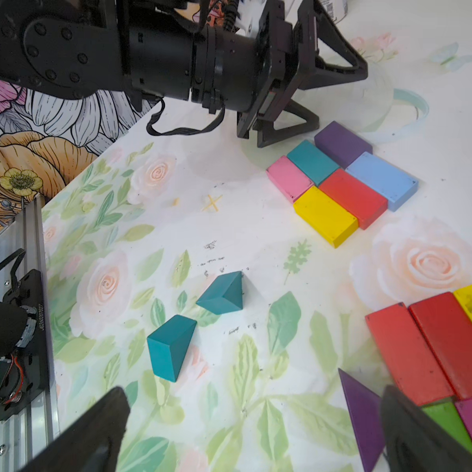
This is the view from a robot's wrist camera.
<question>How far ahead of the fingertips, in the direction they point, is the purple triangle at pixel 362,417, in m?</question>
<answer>0.041 meters</answer>
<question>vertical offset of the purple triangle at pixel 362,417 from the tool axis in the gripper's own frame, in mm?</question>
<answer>Down by 75 millimeters</answer>
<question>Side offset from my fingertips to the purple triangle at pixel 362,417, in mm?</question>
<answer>Right by 68 millimeters</answer>
